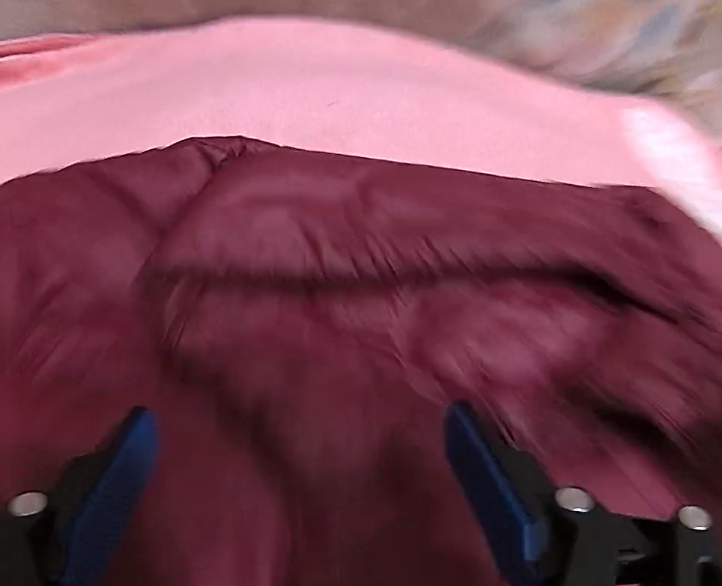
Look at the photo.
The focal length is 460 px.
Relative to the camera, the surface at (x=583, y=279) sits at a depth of 175 mm.
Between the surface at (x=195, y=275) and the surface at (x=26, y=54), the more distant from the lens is the surface at (x=26, y=54).
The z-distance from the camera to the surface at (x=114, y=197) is 151 mm.
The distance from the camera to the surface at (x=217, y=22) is 255 mm.
